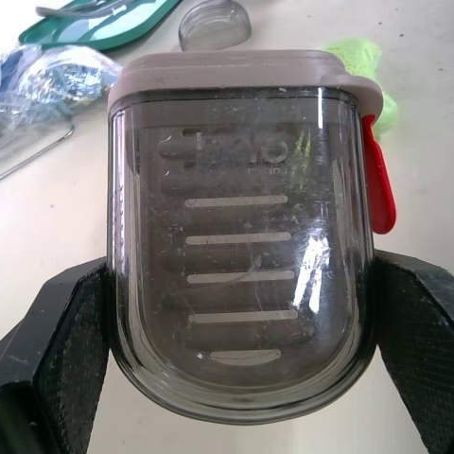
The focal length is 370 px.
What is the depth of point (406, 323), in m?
0.076
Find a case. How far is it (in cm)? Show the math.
Position in the image: (216, 24)
Endpoints: (179, 25), (250, 25)
Size in pixels = 250 - 179 = 71 px
Physical size ≈ 6.7 cm
Depth = focal length * physical size / size in pixels = 370 * 6.7 / 71 = 34.9 cm
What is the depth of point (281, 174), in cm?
8.9
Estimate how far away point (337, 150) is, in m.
0.091
